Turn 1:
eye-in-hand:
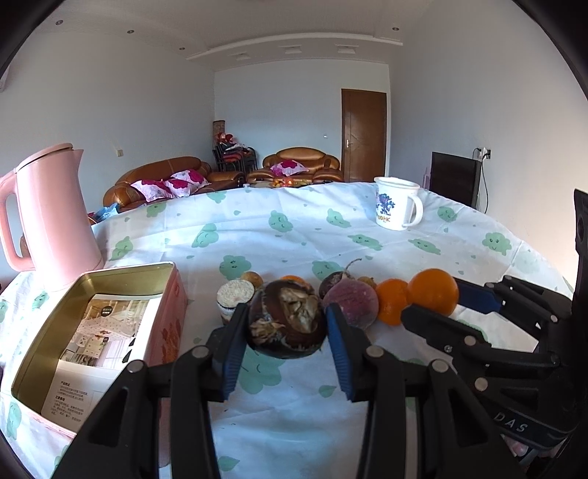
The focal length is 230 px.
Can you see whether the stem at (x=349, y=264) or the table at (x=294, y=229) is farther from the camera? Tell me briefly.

That would be the table.

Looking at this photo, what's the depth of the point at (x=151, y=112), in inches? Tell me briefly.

Depth: 92.9 inches.

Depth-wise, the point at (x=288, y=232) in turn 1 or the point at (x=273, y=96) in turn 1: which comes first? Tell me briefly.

The point at (x=288, y=232) in turn 1, it seems.

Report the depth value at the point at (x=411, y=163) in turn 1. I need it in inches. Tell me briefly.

I'd estimate 115.2 inches.

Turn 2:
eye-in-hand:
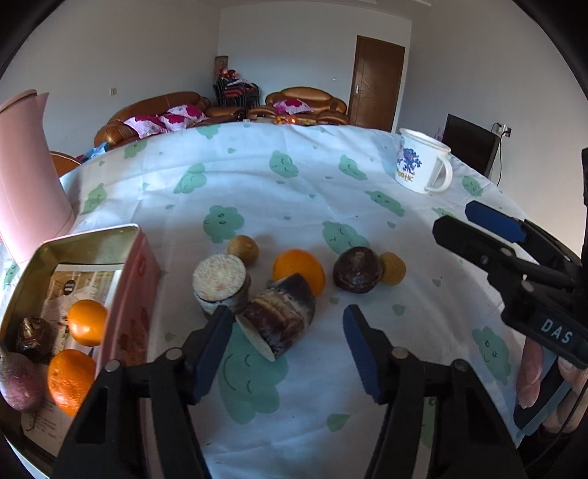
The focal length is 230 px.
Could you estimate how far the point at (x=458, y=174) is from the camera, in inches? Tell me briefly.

Roughly 14.0 inches from the viewpoint.

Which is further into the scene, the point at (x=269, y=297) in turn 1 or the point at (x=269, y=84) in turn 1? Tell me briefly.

The point at (x=269, y=84) in turn 1 lies farther out.

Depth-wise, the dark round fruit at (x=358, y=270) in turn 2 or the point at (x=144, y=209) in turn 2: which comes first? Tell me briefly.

The dark round fruit at (x=358, y=270) in turn 2 is the nearer one.

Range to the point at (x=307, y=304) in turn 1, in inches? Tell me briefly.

About 4.2 inches from the camera.

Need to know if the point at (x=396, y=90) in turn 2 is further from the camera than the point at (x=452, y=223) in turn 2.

yes

